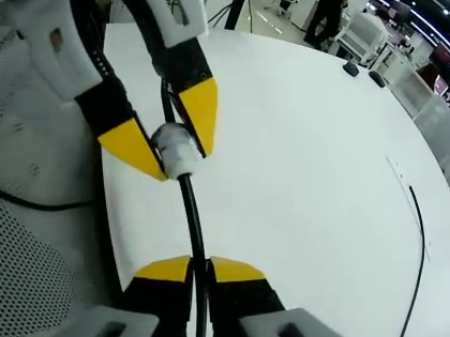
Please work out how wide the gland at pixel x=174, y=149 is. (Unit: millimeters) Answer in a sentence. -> Side to side, the width of the gland at pixel x=174, y=149 is about 20 mm.
